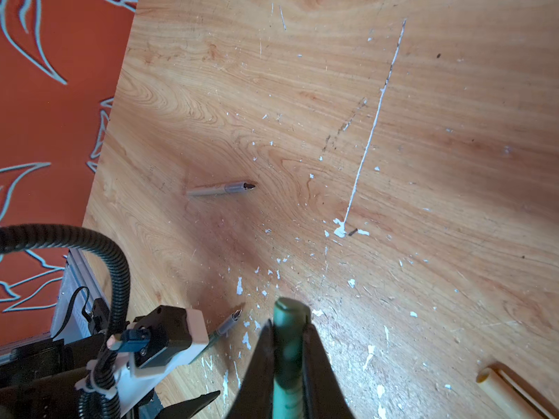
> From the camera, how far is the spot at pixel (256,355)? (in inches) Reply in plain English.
The spot at pixel (256,355) has a depth from the camera of 3.0 in.
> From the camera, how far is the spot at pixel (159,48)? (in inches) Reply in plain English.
The spot at pixel (159,48) has a depth from the camera of 16.5 in.
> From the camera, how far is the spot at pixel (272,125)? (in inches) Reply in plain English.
The spot at pixel (272,125) has a depth from the camera of 10.5 in.
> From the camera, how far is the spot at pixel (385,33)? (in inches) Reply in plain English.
The spot at pixel (385,33) has a depth from the camera of 7.8 in.
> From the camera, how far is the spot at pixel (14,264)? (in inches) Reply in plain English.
The spot at pixel (14,264) has a depth from the camera of 22.0 in.
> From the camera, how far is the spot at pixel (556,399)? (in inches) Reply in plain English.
The spot at pixel (556,399) has a depth from the camera of 5.3 in.
